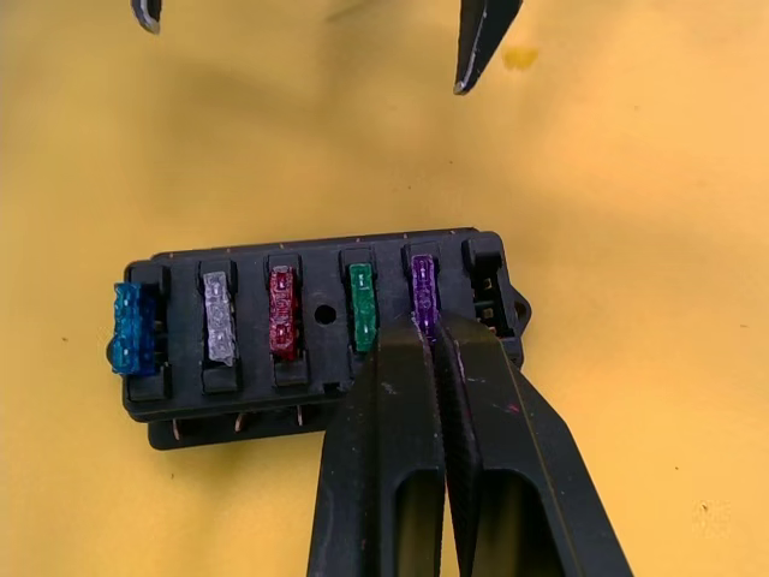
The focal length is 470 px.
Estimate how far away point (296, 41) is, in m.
0.16
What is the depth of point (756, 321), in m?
0.13
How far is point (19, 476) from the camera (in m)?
0.11
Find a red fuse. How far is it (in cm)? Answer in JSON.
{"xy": [284, 305], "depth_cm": 10.7}
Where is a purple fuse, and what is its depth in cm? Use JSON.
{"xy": [423, 267], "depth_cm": 11.0}
